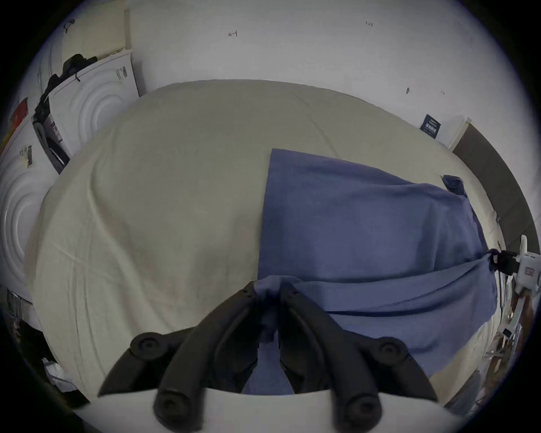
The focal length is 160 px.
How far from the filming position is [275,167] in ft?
0.63

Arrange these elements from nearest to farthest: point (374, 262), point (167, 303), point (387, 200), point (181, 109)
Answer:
point (167, 303)
point (374, 262)
point (387, 200)
point (181, 109)

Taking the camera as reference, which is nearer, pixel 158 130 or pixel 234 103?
pixel 158 130

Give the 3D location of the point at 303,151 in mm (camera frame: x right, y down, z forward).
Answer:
(48, -98, 222)

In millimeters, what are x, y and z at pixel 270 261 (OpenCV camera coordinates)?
(-1, 37, 132)

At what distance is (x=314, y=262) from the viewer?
13.3 centimetres

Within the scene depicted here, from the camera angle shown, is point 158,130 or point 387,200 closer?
point 387,200

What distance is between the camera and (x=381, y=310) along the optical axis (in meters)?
0.11

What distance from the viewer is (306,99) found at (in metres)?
0.40

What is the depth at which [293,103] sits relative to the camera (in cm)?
35.6

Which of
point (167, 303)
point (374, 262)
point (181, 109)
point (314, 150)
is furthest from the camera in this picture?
point (181, 109)

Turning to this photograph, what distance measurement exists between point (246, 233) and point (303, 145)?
0.555 feet

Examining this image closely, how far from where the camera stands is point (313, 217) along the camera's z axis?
15.7 cm

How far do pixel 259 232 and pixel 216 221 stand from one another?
4.4 cm

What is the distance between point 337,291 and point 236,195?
0.14 m

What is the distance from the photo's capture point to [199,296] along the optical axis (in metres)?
0.11

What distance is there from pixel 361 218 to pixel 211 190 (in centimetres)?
17.0

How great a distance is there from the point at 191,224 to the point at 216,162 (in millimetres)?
94

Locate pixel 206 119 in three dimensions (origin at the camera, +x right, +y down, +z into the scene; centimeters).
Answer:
(-13.2, -20.2, 27.2)

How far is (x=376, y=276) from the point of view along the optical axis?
127mm

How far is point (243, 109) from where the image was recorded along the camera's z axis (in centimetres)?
30.6

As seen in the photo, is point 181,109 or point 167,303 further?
point 181,109

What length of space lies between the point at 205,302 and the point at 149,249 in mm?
79
